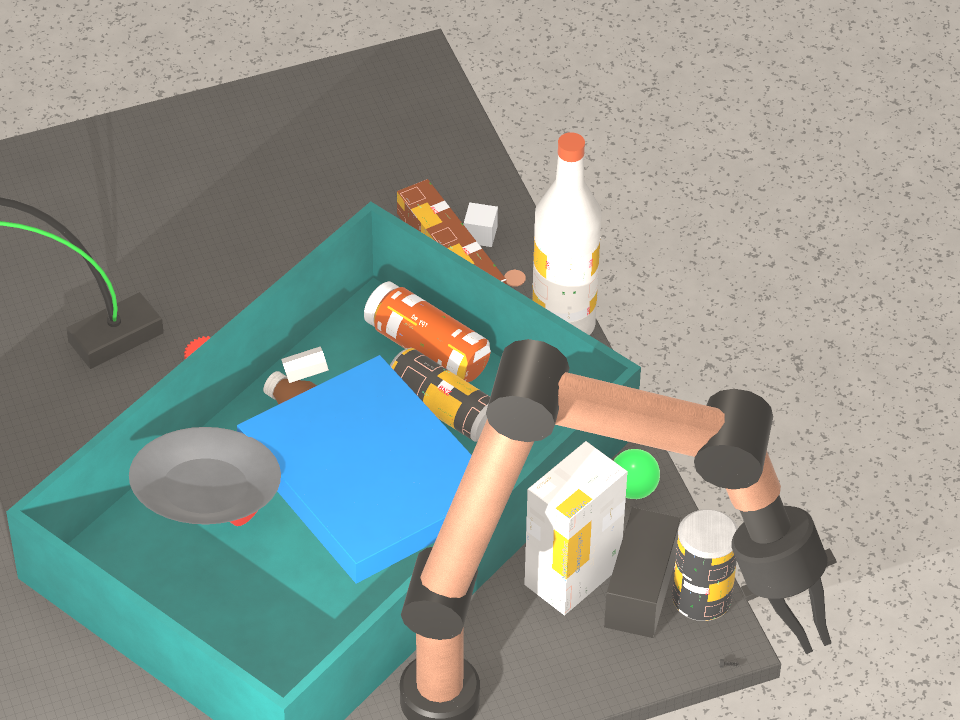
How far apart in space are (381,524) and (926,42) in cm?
227.3

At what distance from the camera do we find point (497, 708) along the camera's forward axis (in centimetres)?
327.7

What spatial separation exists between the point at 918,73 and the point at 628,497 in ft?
6.54

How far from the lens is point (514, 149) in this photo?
16.763ft

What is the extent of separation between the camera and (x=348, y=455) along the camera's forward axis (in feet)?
11.10

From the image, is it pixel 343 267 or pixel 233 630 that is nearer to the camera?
pixel 233 630

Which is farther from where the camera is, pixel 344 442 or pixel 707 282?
pixel 707 282

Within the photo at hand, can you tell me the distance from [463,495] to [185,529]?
0.55 meters

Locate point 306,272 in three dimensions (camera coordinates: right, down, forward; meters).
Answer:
(-0.200, -0.101, 3.538)

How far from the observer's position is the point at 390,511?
3.33 meters

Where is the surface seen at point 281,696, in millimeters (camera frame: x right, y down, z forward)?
(-213, 360, 3281)

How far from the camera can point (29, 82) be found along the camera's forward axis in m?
5.20

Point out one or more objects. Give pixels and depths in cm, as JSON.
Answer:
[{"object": "can", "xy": [443, 392], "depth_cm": 349.6}, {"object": "block", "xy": [642, 572], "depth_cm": 331.7}]

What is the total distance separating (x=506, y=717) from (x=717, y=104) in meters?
2.11

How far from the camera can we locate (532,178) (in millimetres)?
5066

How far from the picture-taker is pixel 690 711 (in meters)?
4.38

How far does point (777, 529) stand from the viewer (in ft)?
9.71

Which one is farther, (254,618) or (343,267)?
(343,267)
